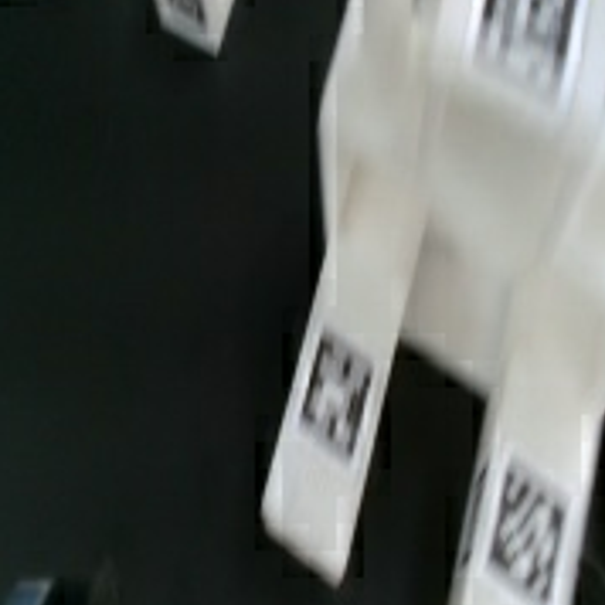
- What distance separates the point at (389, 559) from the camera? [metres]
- ~0.200 m.
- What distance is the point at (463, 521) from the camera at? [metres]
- ~0.200 m.
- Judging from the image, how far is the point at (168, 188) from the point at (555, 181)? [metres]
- ~0.166 m.
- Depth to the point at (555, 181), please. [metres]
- ~0.133 m.
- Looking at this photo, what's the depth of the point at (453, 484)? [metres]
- ~0.203 m.
